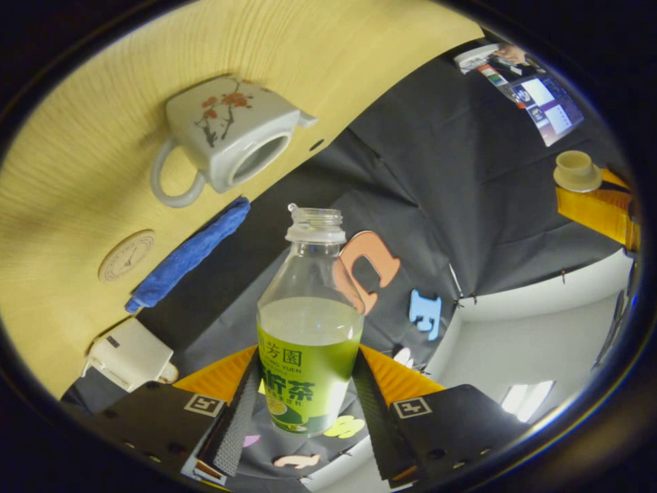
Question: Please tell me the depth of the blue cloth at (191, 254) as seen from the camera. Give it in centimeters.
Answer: Around 34.3 centimeters

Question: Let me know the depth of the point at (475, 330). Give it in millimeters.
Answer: Around 2010 millimeters

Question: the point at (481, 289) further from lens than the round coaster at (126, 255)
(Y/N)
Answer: Y

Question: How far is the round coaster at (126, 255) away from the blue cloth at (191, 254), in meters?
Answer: Around 0.162 meters

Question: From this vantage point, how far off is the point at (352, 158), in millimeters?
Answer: Around 907 millimeters

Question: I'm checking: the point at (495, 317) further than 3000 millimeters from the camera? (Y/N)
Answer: N

